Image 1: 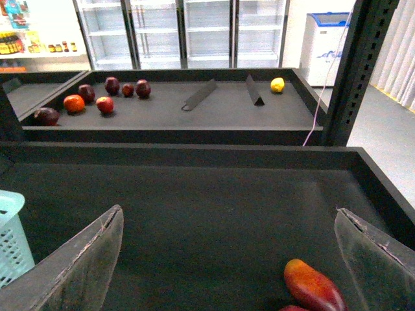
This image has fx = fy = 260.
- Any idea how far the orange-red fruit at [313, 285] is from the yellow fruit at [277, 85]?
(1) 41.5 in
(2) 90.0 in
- 1
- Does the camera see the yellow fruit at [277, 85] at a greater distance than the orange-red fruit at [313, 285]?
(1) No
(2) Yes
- 2
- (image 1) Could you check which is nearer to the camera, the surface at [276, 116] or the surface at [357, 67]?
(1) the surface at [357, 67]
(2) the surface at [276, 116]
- 1
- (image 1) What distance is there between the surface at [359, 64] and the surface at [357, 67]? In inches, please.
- 0.3 in
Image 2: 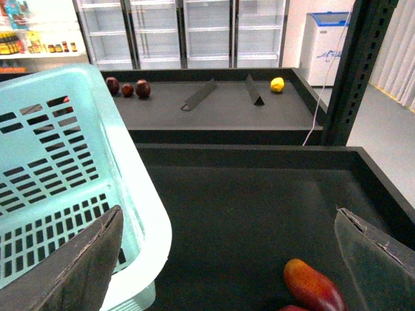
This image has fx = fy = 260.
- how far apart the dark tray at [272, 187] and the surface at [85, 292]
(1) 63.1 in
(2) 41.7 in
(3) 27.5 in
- 3
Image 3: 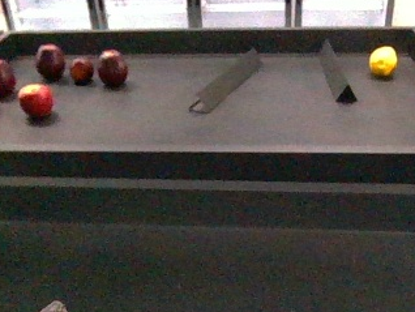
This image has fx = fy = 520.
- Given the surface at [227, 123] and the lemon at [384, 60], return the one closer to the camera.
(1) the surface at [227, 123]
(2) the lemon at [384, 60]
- 1
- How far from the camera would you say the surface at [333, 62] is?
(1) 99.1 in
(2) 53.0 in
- 2
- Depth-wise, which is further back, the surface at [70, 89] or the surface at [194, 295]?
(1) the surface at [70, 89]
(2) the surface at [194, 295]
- 1
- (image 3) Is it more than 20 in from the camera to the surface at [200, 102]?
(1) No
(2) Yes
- 2
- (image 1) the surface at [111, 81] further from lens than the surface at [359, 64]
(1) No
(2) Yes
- 2
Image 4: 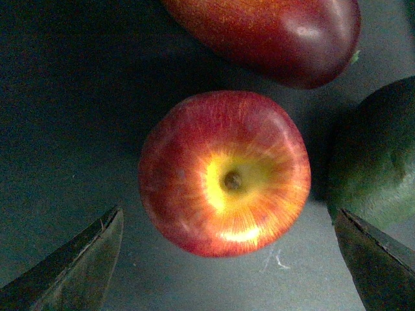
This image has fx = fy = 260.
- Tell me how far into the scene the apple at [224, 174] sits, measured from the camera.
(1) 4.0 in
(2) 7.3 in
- 1
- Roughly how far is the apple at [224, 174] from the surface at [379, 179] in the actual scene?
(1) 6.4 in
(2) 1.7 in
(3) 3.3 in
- 3
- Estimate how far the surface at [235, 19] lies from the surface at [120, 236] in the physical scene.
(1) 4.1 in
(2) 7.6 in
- 1
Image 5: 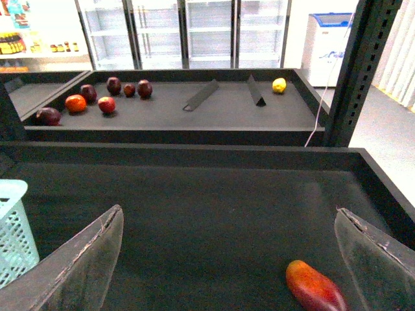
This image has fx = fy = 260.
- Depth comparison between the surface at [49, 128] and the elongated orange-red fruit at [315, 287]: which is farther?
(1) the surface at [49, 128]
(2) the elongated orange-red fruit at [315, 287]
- 1
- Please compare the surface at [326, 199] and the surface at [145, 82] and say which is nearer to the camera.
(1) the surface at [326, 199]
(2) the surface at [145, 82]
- 1
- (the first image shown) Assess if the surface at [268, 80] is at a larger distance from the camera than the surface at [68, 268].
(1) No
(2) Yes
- 2
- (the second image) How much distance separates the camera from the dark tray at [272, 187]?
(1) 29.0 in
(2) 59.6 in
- 1
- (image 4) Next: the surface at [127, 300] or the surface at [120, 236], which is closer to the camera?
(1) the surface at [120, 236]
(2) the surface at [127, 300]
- 1
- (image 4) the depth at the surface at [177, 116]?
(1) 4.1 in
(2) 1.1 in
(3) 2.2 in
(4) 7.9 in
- 1
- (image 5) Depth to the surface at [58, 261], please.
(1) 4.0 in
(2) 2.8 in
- 2
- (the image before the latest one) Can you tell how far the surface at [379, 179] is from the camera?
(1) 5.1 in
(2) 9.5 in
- 1
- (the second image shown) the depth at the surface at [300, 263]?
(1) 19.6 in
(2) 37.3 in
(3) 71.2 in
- 1
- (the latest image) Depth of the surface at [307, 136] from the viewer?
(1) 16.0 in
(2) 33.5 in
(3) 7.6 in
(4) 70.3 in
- 2
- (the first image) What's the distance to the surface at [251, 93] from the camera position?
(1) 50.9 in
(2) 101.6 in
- 1
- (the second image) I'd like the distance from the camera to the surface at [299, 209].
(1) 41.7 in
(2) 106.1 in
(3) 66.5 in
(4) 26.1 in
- 4
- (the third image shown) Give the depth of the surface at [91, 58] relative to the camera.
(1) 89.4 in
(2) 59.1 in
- 2
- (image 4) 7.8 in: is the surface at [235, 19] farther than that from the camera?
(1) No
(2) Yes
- 1
